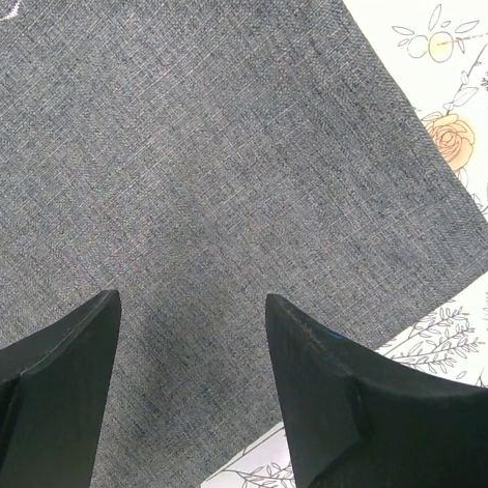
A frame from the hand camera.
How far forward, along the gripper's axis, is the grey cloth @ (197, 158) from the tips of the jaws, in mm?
67 mm
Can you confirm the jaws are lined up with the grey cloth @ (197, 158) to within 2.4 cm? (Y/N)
Y
